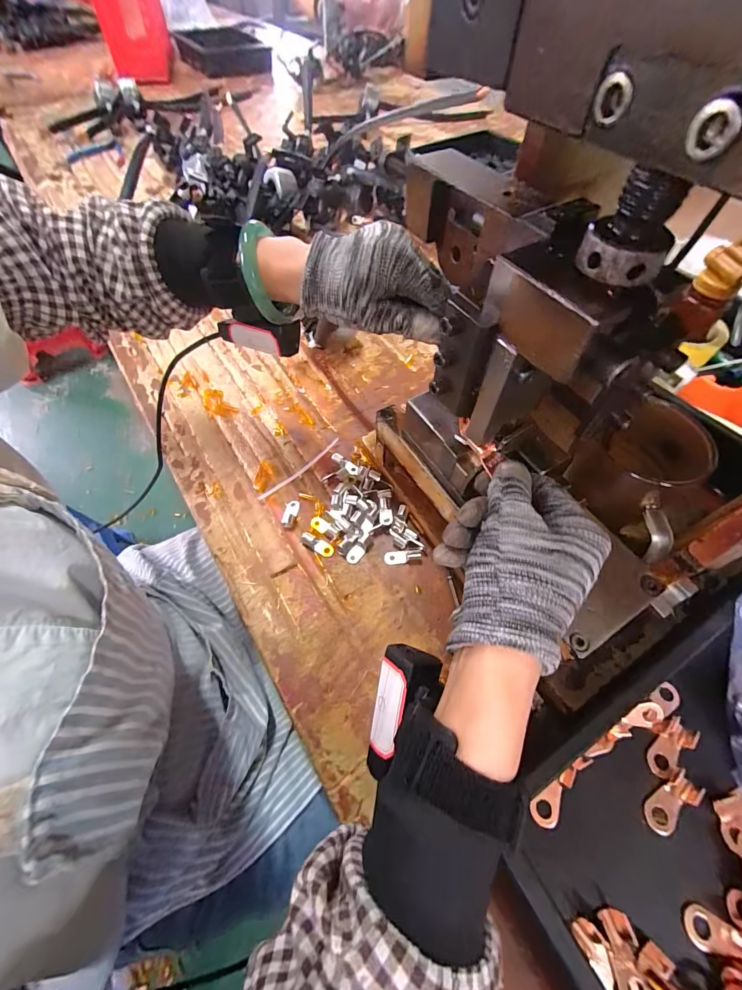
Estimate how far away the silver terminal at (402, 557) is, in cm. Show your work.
Opposite edges: (383, 559), (421, 557)
True size: about 3.6 cm
Apparent size = sqrt((421 - 383)^2 + (559 - 557)^2) = 38 px
Focal length: about 360 px
Distance = focal length * true size / apparent size = 360 * 3.6 / 38 = 34.1 cm
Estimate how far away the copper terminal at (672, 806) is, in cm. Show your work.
Opposite edges: (692, 782), (649, 828)
True size: about 4.2 cm
Apparent size = sqrt((692 - 649)^2 + (828 - 782)^2) = 63 px
Distance = focal length * true size / apparent size = 360 * 4.2 / 63 = 24.0 cm
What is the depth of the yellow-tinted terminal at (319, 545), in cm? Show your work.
Opposite edges: (301, 536), (333, 554)
True size: about 3.5 cm
Apparent size = sqrt((333 - 301)^2 + (554 - 536)^2) = 37 px
Distance = focal length * true size / apparent size = 360 * 3.5 / 37 = 34.1 cm
